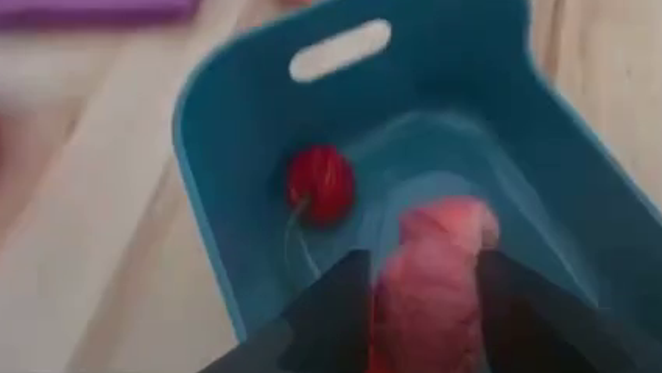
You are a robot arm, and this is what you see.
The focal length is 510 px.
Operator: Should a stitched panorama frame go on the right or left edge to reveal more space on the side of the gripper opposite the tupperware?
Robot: right
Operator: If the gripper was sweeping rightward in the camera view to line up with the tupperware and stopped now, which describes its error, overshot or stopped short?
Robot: overshot
